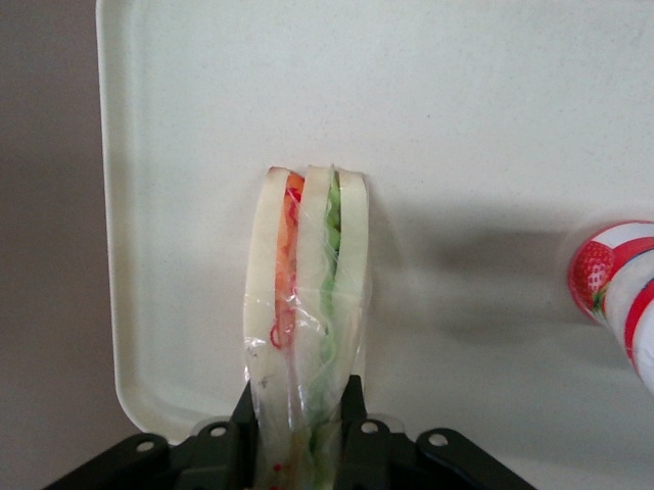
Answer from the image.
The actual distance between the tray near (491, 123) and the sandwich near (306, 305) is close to 4.4 inches.
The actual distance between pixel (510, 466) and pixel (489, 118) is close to 7.0 inches.
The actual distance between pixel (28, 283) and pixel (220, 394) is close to 5.5 inches.
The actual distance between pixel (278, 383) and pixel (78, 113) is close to 7.1 inches.
